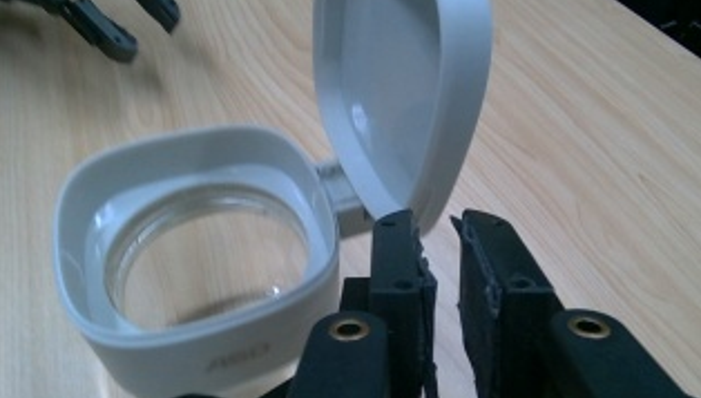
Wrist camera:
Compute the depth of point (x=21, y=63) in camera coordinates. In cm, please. 36.1 centimetres
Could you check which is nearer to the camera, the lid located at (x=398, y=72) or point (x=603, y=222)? the lid located at (x=398, y=72)
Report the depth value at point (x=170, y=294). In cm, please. 24.5 centimetres
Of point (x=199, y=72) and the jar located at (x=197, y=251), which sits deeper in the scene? point (x=199, y=72)
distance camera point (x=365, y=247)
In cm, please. 26.9 centimetres
